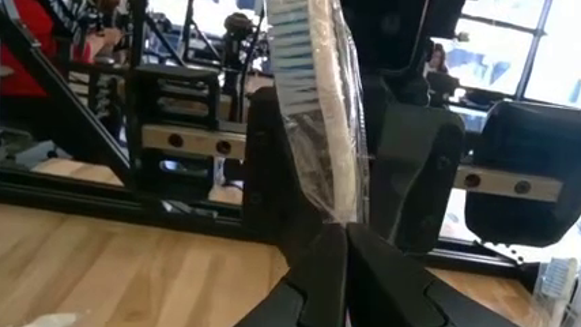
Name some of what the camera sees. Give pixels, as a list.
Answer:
- wrapped toothbrush (316, 91)

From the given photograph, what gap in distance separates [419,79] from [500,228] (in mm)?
67

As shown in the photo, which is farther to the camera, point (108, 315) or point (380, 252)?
point (108, 315)

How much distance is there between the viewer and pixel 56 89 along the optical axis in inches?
20.63

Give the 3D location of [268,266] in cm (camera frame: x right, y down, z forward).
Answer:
(-2.5, 12.1, 52.2)

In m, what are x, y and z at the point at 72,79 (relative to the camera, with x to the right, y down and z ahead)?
(-0.780, -0.300, 1.626)

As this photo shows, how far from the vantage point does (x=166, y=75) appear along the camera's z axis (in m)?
0.18

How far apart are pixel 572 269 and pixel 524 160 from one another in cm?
12.7

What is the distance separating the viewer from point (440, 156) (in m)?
0.15

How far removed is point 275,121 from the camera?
6.00 inches

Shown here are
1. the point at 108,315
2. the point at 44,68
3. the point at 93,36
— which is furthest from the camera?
the point at 93,36

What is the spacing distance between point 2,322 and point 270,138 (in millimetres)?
338

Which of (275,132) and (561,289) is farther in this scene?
(561,289)

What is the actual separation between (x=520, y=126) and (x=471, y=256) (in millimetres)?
484

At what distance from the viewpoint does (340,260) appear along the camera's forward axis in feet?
0.27

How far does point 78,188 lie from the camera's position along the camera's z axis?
0.60 metres

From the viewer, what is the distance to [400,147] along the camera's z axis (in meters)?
0.15

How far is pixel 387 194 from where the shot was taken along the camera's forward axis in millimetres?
149
